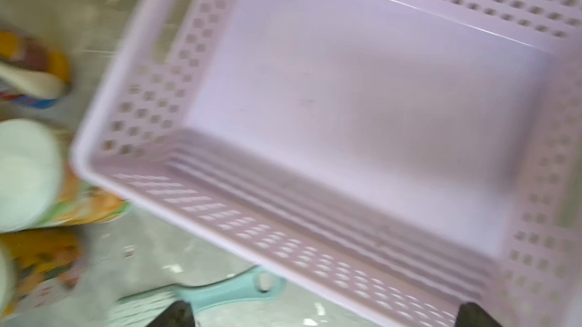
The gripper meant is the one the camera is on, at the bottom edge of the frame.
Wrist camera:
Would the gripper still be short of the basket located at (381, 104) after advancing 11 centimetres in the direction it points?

yes

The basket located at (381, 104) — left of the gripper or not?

no

